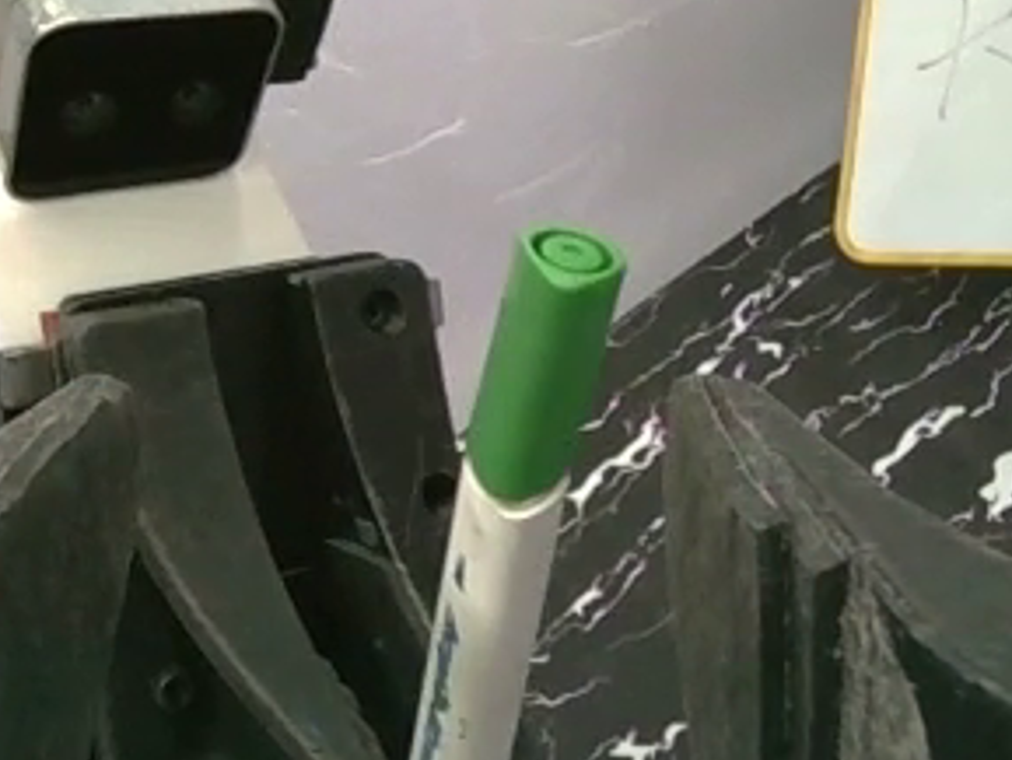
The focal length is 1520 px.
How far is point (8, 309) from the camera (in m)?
0.245
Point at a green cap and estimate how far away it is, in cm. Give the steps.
Pixel: (569, 267)
Edges: (510, 500), (577, 232)
Apparent size = √((577 − 510)² + (500 − 232)²) = 276 px
Actual size ≈ 3.1 cm
Distance = focal length × actual size / apparent size = 1520 × 3.1 / 276 = 17.1 cm
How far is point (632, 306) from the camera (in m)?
0.851
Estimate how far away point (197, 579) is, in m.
0.219
